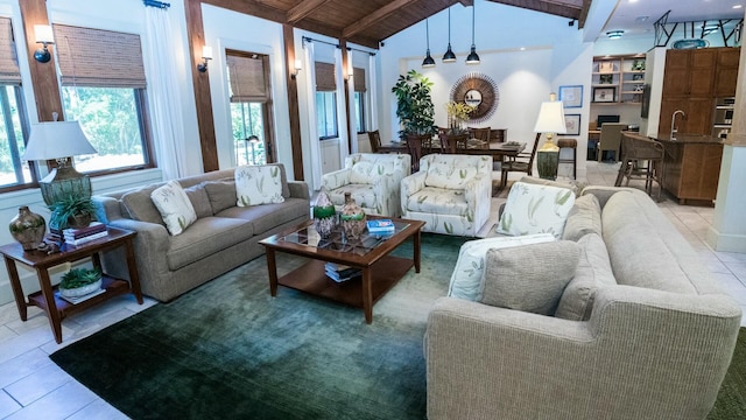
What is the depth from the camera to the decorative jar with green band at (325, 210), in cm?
323.2
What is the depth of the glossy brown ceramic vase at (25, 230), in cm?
288.1
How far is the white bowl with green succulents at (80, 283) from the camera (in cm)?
304.9
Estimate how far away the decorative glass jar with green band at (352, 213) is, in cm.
322.5
